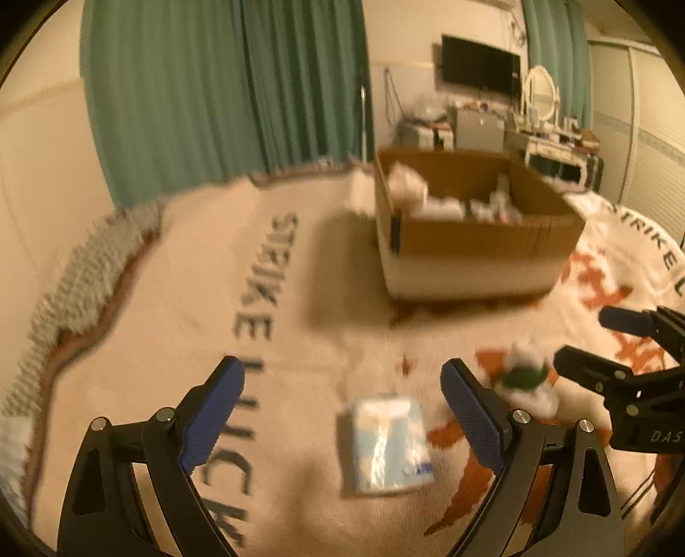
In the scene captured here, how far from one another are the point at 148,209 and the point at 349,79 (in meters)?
1.842

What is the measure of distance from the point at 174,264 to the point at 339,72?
2051 mm

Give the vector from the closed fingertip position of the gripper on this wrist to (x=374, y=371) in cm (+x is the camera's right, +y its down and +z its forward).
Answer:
(2.9, 3.5, 8.1)

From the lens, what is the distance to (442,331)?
0.233m

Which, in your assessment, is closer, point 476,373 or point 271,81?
point 476,373

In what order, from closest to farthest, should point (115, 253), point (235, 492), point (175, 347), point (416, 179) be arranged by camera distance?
point (235, 492)
point (175, 347)
point (416, 179)
point (115, 253)

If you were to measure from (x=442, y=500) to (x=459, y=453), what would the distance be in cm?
3.9

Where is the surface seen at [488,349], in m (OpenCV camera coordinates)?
(0.136, 0.056, 0.210)

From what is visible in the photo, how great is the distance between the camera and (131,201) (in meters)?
0.657

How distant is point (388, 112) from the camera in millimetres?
1682

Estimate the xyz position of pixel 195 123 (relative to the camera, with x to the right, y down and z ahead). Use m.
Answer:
(-0.703, -0.800, 0.958)

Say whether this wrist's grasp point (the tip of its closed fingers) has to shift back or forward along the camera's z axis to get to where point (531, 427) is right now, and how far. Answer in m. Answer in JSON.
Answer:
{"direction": "back", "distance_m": 0.074}

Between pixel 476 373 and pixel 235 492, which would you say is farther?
pixel 476 373

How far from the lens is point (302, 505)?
0.134 m

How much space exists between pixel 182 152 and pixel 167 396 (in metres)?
1.141

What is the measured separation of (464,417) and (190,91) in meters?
1.469

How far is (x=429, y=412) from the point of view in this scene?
180 mm

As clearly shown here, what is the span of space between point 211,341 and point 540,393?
291 millimetres

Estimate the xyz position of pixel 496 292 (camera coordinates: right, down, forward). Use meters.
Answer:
(0.154, 0.005, 0.227)

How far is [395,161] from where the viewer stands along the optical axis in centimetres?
31.5

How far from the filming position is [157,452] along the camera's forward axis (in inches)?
1.91

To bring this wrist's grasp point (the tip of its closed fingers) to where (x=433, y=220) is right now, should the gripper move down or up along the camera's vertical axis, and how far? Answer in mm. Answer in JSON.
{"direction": "up", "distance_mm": 84}

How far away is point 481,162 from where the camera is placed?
30.4cm

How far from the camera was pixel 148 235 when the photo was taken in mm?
438

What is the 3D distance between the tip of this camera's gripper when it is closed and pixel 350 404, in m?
0.083

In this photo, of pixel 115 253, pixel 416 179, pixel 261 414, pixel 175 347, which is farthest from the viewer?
pixel 115 253
